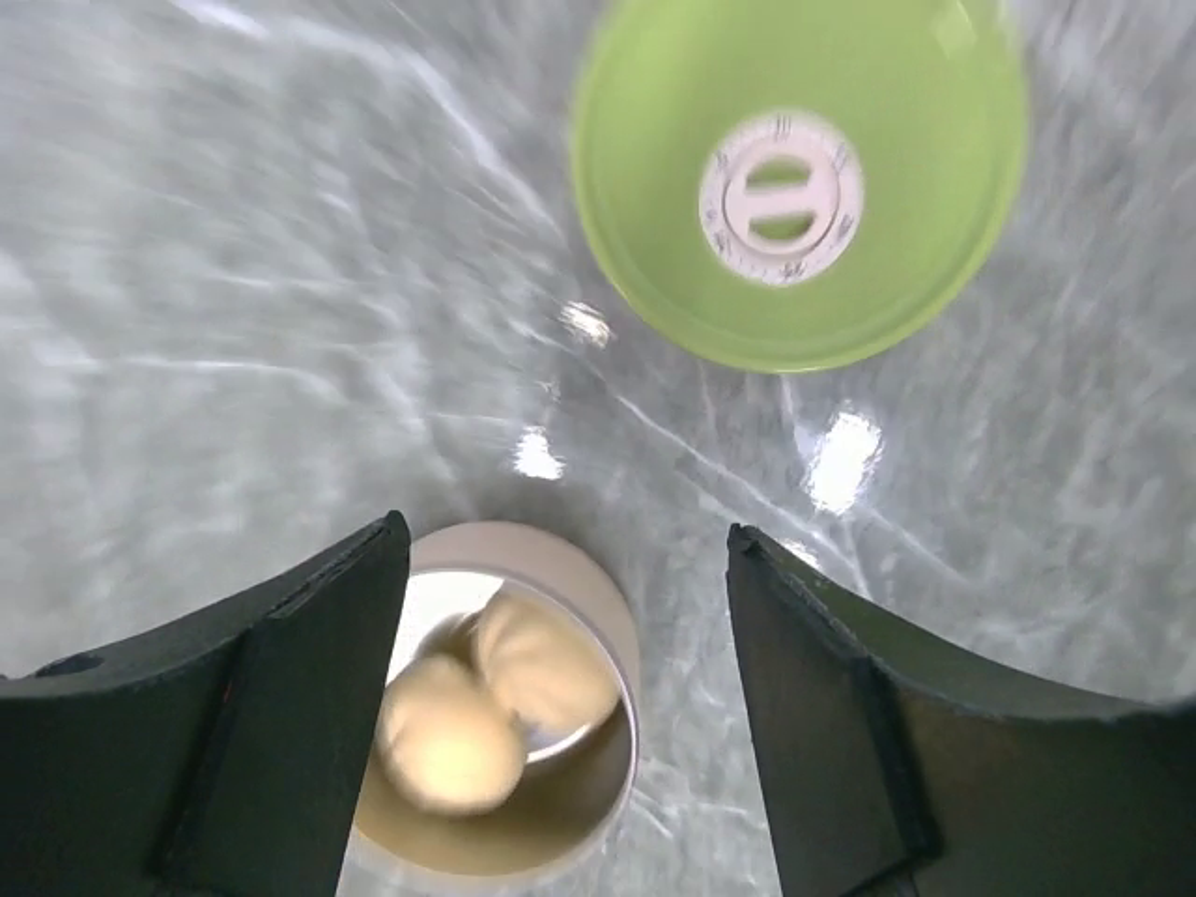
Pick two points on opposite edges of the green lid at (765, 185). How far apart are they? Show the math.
Physical span ≈ 11.4 cm
Endpoints: (576, 185), (1017, 185)
Apparent span = 1017 - 576 = 441 px
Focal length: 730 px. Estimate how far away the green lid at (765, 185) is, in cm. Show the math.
Distance from the camera = focal length · physical span / apparent span = 730 · 11.4 / 441 = 18.9 cm
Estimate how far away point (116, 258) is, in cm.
28.2
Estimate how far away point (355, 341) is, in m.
0.28
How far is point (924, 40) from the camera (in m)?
0.18
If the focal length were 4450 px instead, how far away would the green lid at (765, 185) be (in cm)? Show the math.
Distance from the camera = focal length · physical span / apparent span = 4450 · 11.4 / 441 = 115.0 cm
